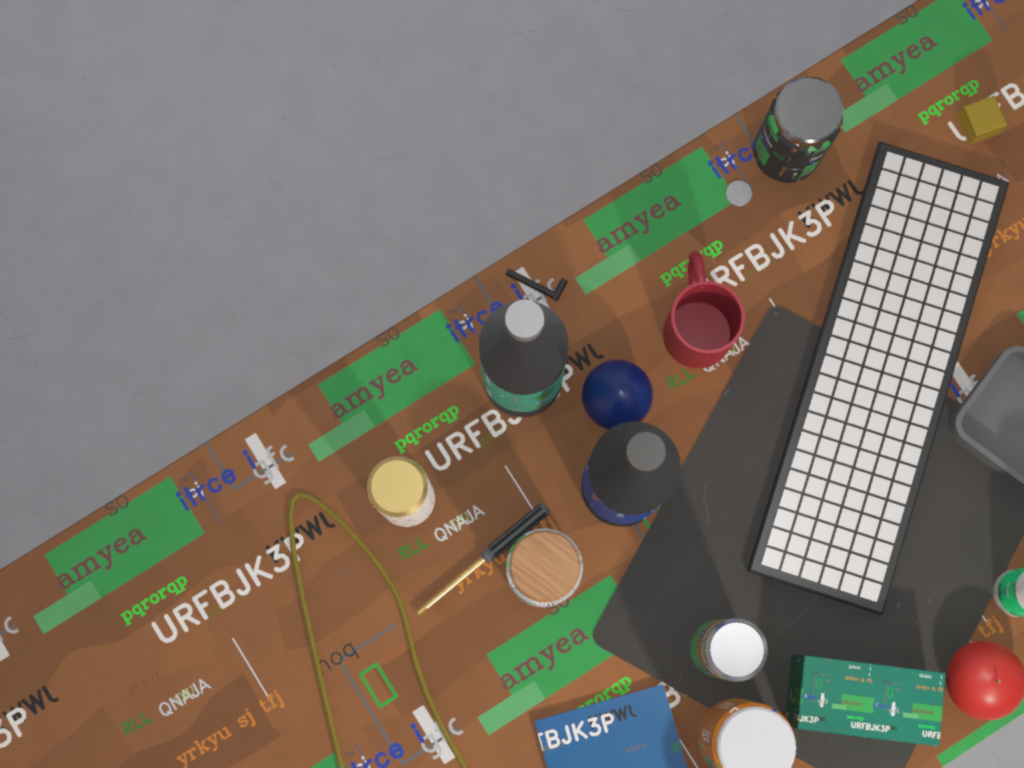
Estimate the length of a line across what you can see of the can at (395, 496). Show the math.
True span ≈ 5.2 cm
Endpoints: (380, 512), (423, 470)
Apparent span = √((423 - 380)² + (512 - 470)²) = 60 px
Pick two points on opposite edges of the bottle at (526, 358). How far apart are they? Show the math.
True span ≈ 7.2 cm
Endpoints: (480, 358), (566, 358)
Apparent span = 566 - 480 = 86 px
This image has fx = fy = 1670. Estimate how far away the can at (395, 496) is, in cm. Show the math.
Depth = focal length × true span / apparent span = 1670 × 5.2 / 60 = 144.7 cm
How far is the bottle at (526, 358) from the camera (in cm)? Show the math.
Depth = focal length × true span / apparent span = 1670 × 7.2 / 86 = 139.8 cm
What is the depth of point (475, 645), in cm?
155.8
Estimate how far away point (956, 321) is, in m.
1.58
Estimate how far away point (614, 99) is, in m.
2.27
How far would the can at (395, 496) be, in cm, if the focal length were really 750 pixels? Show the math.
Depth = focal length × true span / apparent span = 750 × 5.2 / 60 = 65.0 cm
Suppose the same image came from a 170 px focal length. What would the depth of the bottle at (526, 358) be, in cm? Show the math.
Depth = focal length × true span / apparent span = 170 × 7.2 / 86 = 14.2 cm
